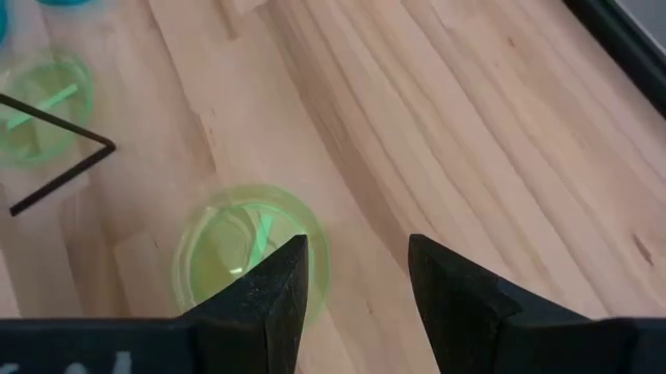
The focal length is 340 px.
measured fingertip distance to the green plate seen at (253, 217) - 24 cm.
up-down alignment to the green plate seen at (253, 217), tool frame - 9 cm down.
